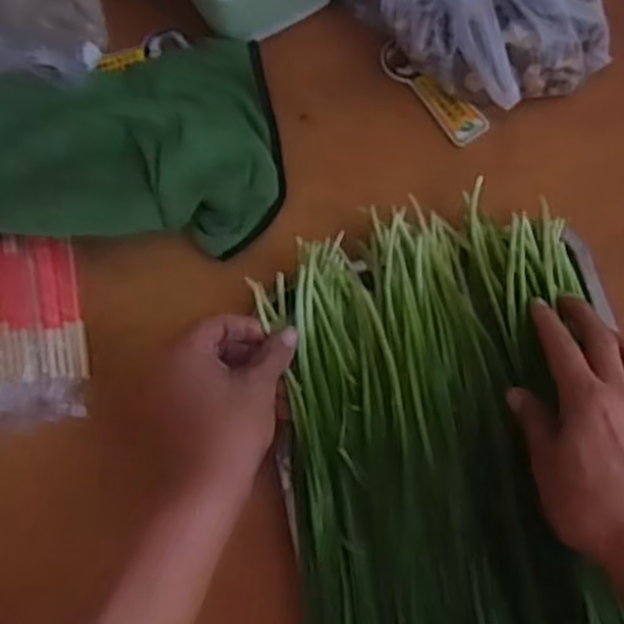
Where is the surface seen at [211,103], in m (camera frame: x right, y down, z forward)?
(-0.080, -0.167, 0.645)

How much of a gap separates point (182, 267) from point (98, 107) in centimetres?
13.1

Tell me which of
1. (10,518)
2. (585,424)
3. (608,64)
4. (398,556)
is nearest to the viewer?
(585,424)

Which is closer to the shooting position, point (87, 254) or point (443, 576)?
point (443, 576)

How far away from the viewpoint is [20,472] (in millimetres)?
593

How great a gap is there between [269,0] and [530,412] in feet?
1.24

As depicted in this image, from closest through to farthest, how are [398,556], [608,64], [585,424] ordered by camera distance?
1. [585,424]
2. [398,556]
3. [608,64]

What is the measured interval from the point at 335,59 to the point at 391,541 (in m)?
0.39

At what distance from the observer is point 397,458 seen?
0.54 meters

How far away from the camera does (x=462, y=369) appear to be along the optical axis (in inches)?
21.63

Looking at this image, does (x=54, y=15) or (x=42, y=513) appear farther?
(x=54, y=15)

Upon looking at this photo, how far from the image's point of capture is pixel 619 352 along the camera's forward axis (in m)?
0.51

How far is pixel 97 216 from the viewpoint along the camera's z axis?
0.59m

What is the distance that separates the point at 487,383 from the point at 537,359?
0.04 meters

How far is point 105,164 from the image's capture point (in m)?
0.60

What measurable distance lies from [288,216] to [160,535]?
28.4cm

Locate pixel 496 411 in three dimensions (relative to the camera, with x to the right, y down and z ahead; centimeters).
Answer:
(12.2, 6.6, 53.4)

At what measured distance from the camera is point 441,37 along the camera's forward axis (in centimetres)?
61.2

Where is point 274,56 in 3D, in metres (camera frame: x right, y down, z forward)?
(-0.032, -0.216, 0.677)

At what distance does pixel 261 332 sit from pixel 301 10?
289 millimetres

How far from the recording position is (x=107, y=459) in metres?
0.60

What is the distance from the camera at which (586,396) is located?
1.555ft
